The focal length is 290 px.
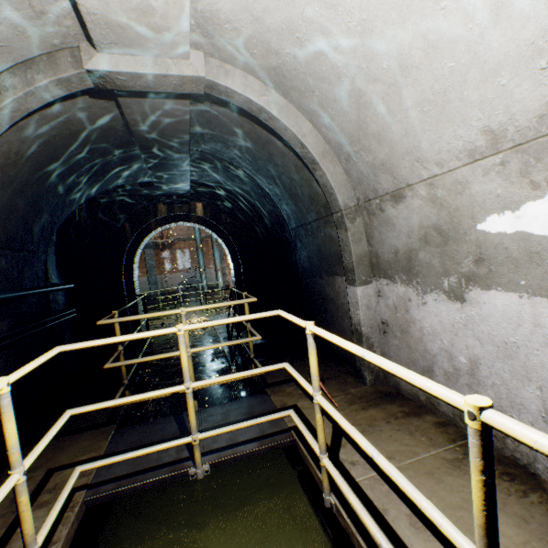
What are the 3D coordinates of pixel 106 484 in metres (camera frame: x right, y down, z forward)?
(-1.42, 1.78, 2.47)

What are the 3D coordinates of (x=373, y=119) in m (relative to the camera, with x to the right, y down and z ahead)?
(0.90, -1.40, 2.67)

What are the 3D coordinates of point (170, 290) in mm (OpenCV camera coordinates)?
(-8357, 1333, 23740)

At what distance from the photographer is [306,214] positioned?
4.95m

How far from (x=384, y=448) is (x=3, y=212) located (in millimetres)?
5060

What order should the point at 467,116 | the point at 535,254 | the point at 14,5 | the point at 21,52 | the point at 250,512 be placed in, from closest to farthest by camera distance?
the point at 535,254 < the point at 467,116 < the point at 14,5 < the point at 21,52 < the point at 250,512

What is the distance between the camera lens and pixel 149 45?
2.69 metres

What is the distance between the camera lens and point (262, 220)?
732 centimetres

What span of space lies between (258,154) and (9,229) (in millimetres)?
3629

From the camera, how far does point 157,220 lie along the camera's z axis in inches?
376

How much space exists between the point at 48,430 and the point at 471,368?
4580 mm

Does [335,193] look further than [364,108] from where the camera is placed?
Yes

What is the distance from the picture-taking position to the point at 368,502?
6.48 feet

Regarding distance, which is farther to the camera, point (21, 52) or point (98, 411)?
point (98, 411)

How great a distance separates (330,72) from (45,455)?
4.59 metres

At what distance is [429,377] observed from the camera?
2922 millimetres

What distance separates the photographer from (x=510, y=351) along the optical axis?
6.92ft

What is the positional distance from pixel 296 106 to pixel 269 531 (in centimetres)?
445

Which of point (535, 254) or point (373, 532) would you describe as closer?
point (373, 532)

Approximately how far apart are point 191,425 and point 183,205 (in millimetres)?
8262

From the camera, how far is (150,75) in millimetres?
2891

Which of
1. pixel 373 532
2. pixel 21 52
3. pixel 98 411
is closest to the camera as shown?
pixel 373 532

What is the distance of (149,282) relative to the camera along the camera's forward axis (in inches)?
894
